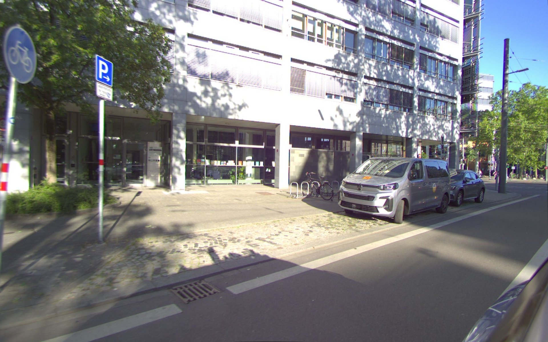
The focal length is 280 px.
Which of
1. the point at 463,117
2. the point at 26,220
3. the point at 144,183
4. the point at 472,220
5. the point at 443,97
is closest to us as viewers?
the point at 26,220

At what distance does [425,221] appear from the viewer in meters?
8.38

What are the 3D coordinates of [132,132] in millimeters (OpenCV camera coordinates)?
(-10476, -2601, 21469)

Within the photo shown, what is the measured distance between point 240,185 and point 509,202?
1366cm

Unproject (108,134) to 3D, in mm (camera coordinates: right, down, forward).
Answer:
(-10245, -1998, 17917)

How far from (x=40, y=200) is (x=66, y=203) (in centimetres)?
66

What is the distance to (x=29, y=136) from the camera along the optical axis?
11.1 m

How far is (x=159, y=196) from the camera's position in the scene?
11.1 m

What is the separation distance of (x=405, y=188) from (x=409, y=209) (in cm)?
71

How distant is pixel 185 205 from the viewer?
9.13 meters

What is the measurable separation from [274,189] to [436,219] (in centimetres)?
843

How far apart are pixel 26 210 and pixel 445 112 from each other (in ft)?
90.5

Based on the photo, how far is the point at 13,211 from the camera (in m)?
6.89

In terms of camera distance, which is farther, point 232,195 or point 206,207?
point 232,195

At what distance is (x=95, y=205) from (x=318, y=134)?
15.9 m

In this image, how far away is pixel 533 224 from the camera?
310 inches

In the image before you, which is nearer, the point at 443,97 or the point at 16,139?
the point at 16,139

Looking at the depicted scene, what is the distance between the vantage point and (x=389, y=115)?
20780 mm

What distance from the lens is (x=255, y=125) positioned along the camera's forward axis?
17.7 m

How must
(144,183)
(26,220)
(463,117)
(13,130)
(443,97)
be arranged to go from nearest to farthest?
(26,220), (13,130), (144,183), (443,97), (463,117)

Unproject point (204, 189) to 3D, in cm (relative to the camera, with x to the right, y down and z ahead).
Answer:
(-342, 107, 1461)

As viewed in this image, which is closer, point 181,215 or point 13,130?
point 181,215

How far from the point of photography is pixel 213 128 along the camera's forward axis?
65.0 feet
